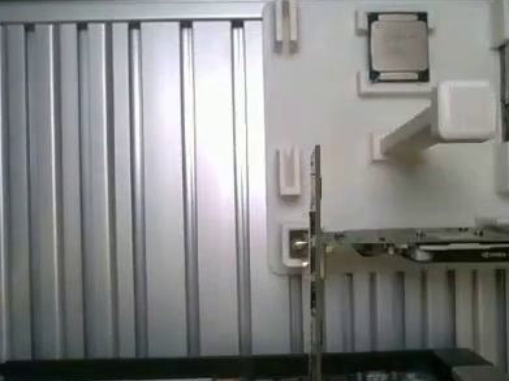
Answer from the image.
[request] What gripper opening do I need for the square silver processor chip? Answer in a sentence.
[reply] The real width of the square silver processor chip is roughly 4.4 cm.
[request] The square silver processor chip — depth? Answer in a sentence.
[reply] The camera is separated from the square silver processor chip by 37.6 cm.
